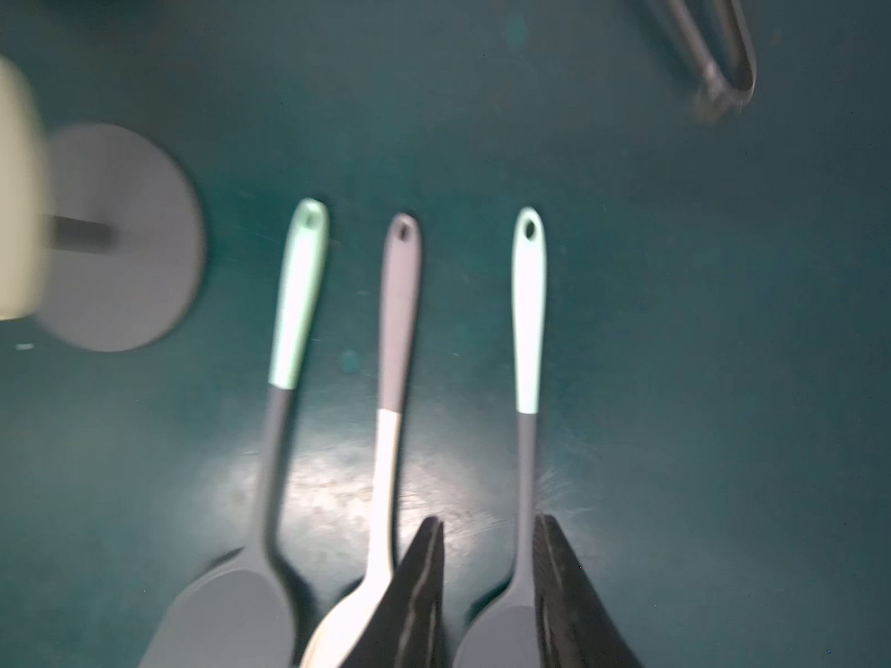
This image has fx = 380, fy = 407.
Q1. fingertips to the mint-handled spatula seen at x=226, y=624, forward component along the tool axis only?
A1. Still 7.1 centimeters.

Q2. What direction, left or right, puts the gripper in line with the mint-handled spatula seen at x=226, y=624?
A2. That's left.

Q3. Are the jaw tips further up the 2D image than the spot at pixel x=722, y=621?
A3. Yes.

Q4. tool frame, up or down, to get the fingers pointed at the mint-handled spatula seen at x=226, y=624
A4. It's down in the gripper's frame.

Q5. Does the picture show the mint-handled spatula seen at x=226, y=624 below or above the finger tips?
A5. In the picture, the mint-handled spatula seen at x=226, y=624 is below the finger tips.

